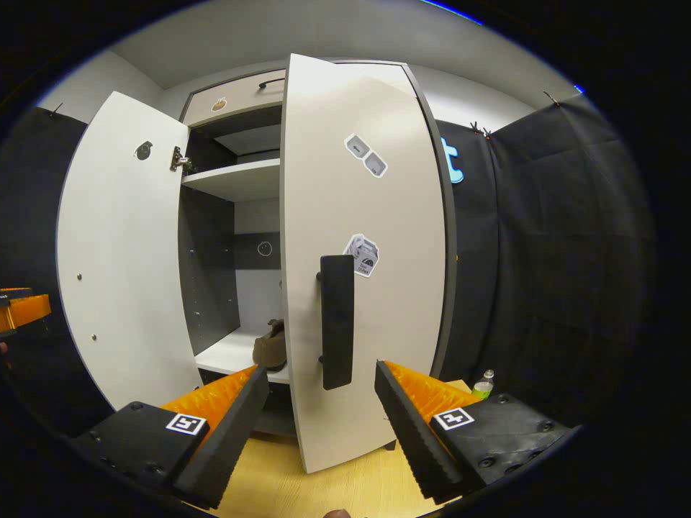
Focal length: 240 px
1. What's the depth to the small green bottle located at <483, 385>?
0.515 metres
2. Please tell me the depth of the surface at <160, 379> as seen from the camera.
0.255 metres
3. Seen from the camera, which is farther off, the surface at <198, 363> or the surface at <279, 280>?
the surface at <279, 280>
